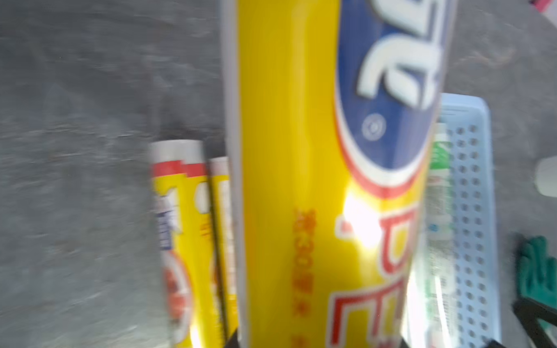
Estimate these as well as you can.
viewer distance to the surface at column 95, row 26 (inches) = 9.4
the surface at column 124, row 143 z distance from camera (inches) = 9.5
the surface at column 224, row 231 camera depth (inches) = 9.3
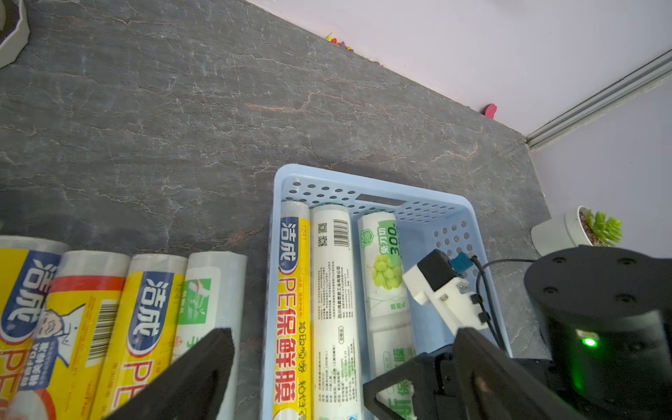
viewer distance to the surface at column 392, row 319 (inches) = 9.4
the surface at column 582, row 329 z distance from camera (inches) = 4.0
the surface at column 132, row 26 camera depth (inches) = 11.2
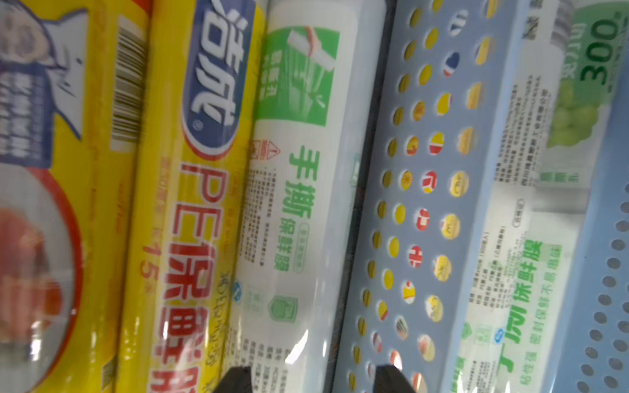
viewer distance to the surface at column 15, row 92 (inches) = 3.2
the surface at column 372, row 346 z distance from camera (inches) = 5.6
the surface at column 330, row 259 camera depth (inches) = 4.7
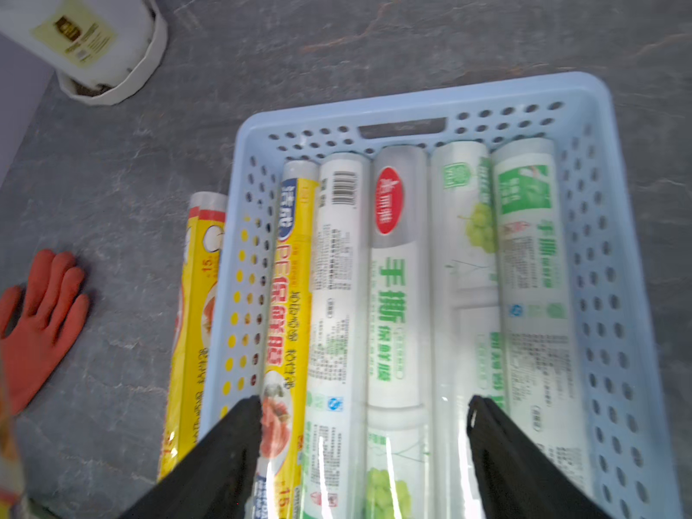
viewer distance to the surface at column 635, row 125 (inches) = 9.2
the surface at column 536, row 171 z distance from camera (inches) = 7.9
the surface at column 29, row 113 camera depth (inches) = 17.0
